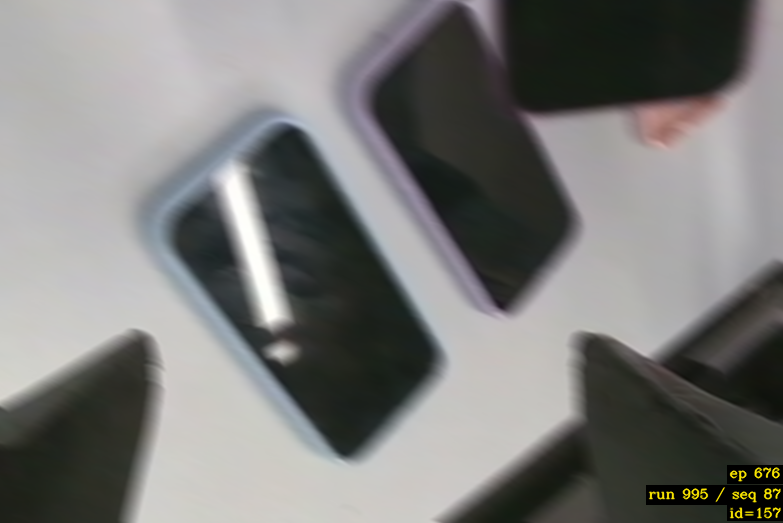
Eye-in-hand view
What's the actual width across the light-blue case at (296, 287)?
approximately 74 mm
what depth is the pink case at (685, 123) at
approximately 455 mm
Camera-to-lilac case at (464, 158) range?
approximately 349 mm
